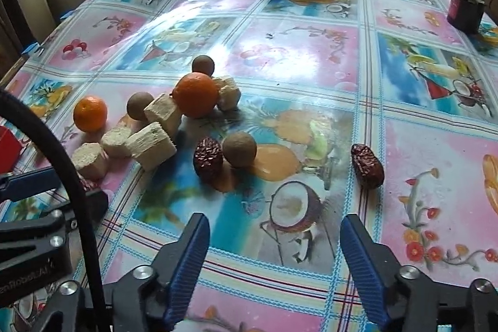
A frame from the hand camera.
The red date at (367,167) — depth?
15.1 centimeters
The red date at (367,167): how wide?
1.6 centimeters
